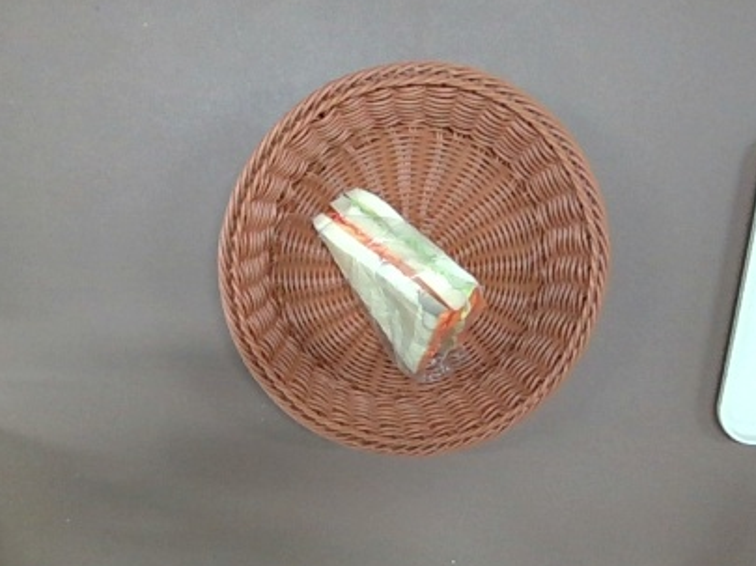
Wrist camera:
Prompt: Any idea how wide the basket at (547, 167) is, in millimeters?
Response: 289 mm.

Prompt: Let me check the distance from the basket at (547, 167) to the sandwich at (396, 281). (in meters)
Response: 0.159 m.

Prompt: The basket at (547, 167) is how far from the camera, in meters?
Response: 0.541 m.

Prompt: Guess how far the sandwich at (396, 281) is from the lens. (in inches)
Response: 19.3 in.

